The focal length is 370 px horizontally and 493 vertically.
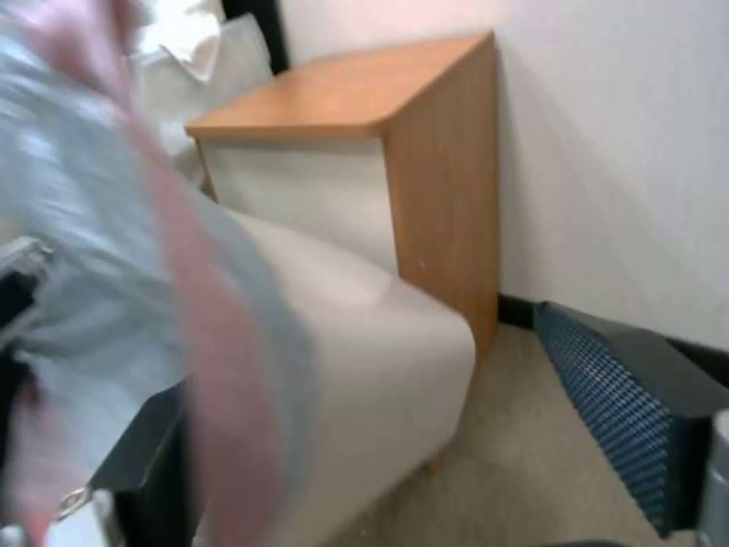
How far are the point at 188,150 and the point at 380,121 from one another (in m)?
0.438

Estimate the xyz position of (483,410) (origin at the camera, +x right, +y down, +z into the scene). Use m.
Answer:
(0.225, 0.192, 0.703)

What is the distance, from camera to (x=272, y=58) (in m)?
0.833

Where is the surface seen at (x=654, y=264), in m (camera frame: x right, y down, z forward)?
(0.478, -0.014, 0.606)

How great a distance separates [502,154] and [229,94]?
528 millimetres

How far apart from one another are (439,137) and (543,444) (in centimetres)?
44.0

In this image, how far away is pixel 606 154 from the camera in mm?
578

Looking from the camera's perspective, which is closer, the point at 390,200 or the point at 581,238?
the point at 390,200

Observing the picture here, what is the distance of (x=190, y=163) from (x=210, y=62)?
145mm

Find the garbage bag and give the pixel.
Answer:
(152,304)

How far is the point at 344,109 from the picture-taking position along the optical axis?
1.414ft

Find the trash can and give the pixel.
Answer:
(380, 357)

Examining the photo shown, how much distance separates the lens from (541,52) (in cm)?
56.9

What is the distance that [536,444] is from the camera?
0.639 m

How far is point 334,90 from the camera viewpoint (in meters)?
0.521

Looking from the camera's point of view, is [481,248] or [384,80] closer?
[384,80]

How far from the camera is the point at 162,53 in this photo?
632 millimetres

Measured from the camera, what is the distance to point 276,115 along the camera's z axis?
0.488 metres

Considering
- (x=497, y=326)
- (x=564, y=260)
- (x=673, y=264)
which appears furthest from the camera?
(x=497, y=326)
